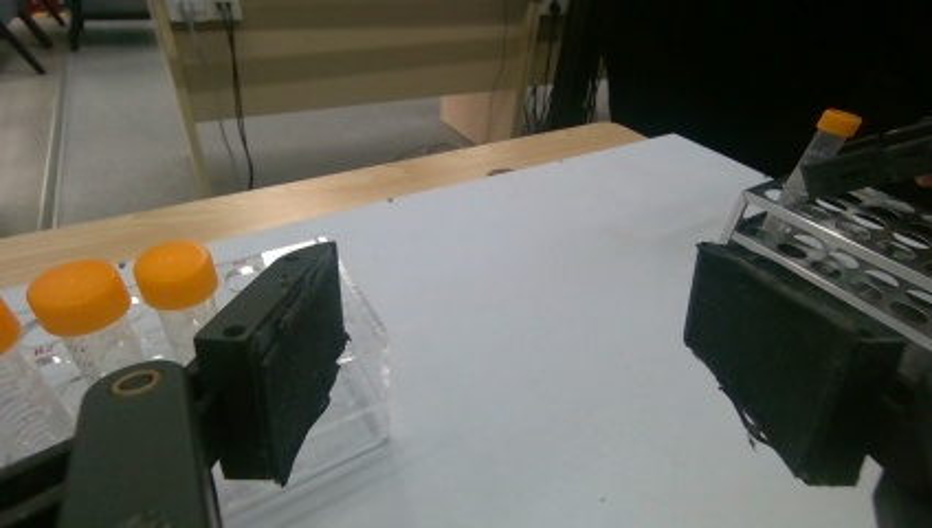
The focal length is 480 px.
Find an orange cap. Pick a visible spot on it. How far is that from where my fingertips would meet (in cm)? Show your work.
Where the fingertips would meet: at (506, 295), depth ~ 11.4 cm
Orange cap: at (75, 295), depth ~ 12.6 cm
Forward = object depth - fingertip depth = 12.6 - 11.4 = 1.2 cm
Right of the fingertips ~ -11.4 cm
Down from the fingertips ~ 0.1 cm
Total distance = sqrt(forward**2 + right**2 + down**2) = sqrt(1.2**2 + (-11.4)**2 + 0.1**2) = 11.5 cm
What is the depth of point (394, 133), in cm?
223.0
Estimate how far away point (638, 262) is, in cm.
37.2
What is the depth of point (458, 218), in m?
0.399
